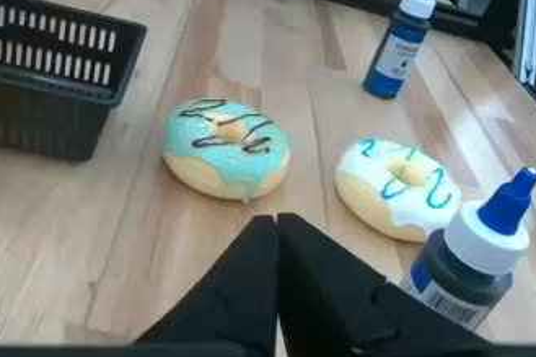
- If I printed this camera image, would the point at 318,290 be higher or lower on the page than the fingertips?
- lower
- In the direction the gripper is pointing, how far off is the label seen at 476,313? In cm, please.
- 7 cm
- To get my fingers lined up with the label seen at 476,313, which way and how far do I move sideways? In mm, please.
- 85 mm to the right
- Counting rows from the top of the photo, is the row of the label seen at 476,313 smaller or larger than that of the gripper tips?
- larger
